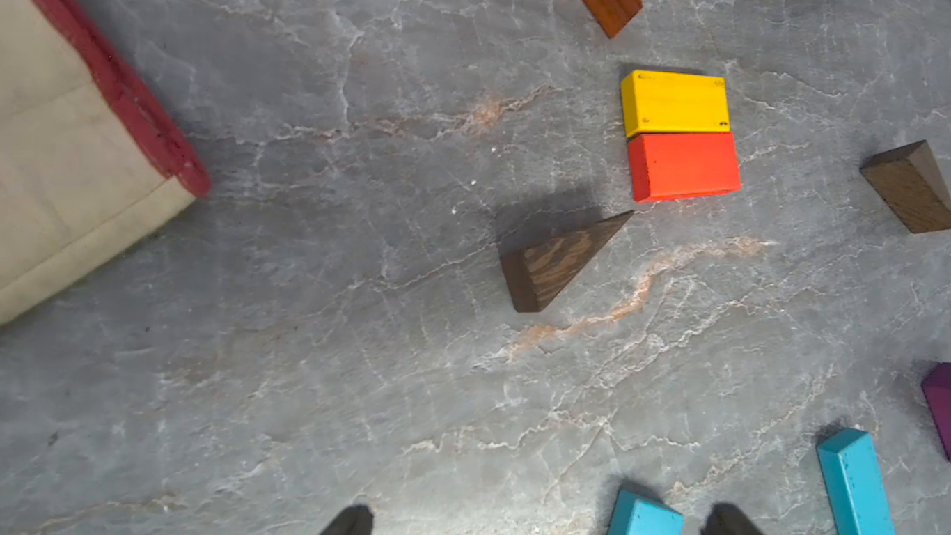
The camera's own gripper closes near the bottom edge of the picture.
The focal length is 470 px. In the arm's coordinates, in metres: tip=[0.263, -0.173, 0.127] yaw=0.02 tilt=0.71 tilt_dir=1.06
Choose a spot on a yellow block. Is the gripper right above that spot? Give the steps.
Yellow block: at (670, 102)
Going straight down, the gripper lands at: (425, 427)
Gap right in the picture ≈ 0.119 m
Gap up in the picture ≈ 0.147 m
Picture right, in the arm's axes = (cos(yaw), sin(yaw)) = (cos(0.02), sin(0.02)) = (1.000, 0.020)
Picture up, in the arm's axes = (-sin(yaw), cos(yaw)) = (-0.020, 1.000)
Move = gap right · picture right + gap up · picture up = 0.119 · (1.000, 0.020) + 0.147 · (-0.020, 1.000) = (0.116, 0.149) m
Goal = tip + move = (0.263, -0.173) + (0.116, 0.149) = (0.379, -0.024) m
Distance to move = √(0.116² + 0.149²) = 0.189 m
Lined up (within 0.02 m)? 0.189 ≥ 0.02, so no
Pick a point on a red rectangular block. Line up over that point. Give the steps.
Red rectangular block: at (684, 165)
Going straight down, the gripper lands at: (425, 427)
Gap right in the picture ≈ 0.126 m
Gap up in the picture ≈ 0.116 m
Picture right, in the arm's axes = (cos(yaw), sin(yaw)) = (cos(0.02), sin(0.02)) = (1.000, 0.020)
Picture up, in the arm's axes = (-sin(yaw), cos(yaw)) = (-0.020, 1.000)
Move = gap right · picture right + gap up · picture up = 0.126 · (1.000, 0.020) + 0.116 · (-0.020, 1.000) = (0.124, 0.119) m
Goal = tip + move = (0.263, -0.173) + (0.124, 0.119) = (0.387, -0.054) m
Distance to move = √(0.124² + 0.119²) = 0.172 m
Lined up before moving (within 0.02 m)? 0.172 ≥ 0.02, so no
